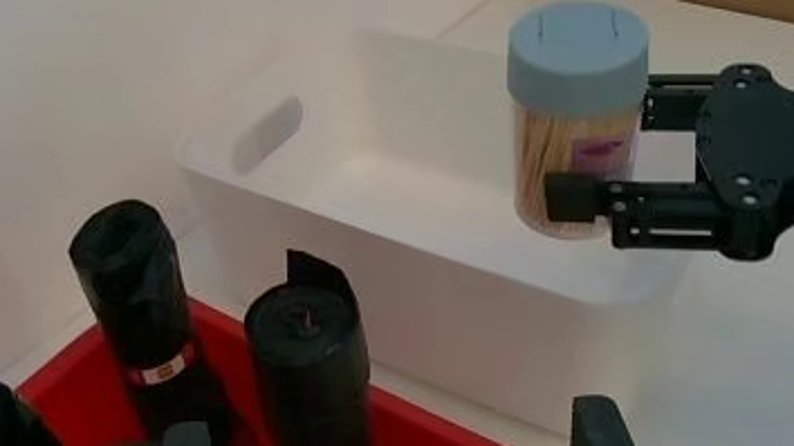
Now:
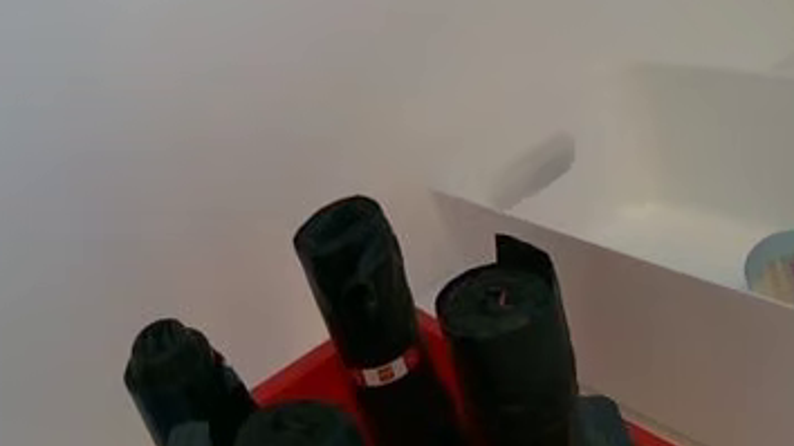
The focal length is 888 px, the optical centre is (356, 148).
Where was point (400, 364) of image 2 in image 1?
[178, 361]
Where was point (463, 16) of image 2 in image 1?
out of view
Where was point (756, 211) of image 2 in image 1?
[462, 167]
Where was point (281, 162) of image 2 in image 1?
[14, 140]
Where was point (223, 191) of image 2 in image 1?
out of view
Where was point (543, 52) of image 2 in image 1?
[271, 12]
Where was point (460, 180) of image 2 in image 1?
[204, 152]
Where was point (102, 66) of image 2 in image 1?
out of view
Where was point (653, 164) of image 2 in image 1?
[372, 122]
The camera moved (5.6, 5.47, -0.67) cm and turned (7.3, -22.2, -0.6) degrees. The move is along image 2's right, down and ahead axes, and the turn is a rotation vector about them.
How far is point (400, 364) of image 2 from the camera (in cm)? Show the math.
Same point in image 1: (178, 361)
Lens distortion: small
Corrected for the turn = (178, 361) rotated by (-7.3, 22.2, 0.6) degrees = (524, 486)
Disparity in x = 524 − 400 = 124 px
Pixels from centre = 524 − 356 = 168 px
Depth = (focal length × move right − pixels from centre × move ahead) / disparity = (888 × 5.6 − 168 × (-0.67)) / 124 = (4972.8 − (-112.56)) / 124 = 5085.36 / 124 = 41.0 cm
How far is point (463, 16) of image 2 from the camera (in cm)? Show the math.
Same point in image 1: out of view, so can't triangulate
Depth by eye ≈ 60.8 cm
